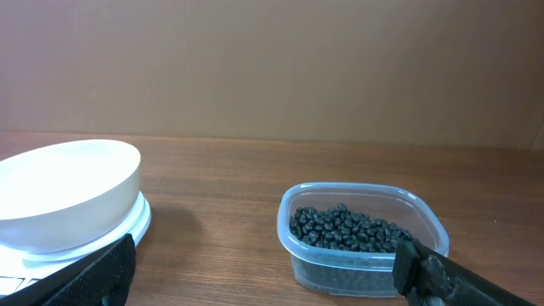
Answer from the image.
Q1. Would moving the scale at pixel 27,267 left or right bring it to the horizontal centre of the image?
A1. right

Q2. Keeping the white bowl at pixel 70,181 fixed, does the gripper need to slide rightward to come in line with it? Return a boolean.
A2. false

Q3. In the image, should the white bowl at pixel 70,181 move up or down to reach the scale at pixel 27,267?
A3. down

